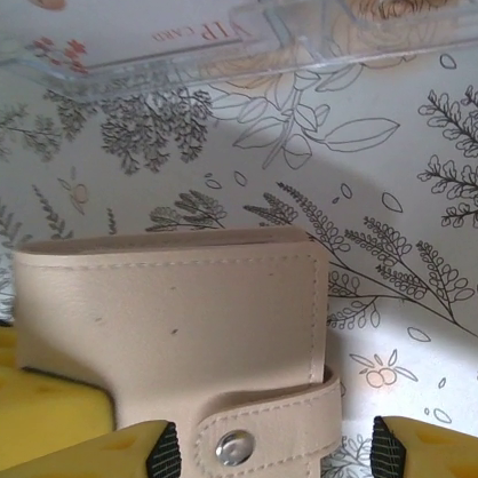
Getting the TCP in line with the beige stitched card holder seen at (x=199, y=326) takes 18 mm left and 15 mm up.
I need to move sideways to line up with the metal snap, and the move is 10 mm left.
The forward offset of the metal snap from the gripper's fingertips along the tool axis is 11 mm.
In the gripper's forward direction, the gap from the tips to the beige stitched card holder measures 21 mm.
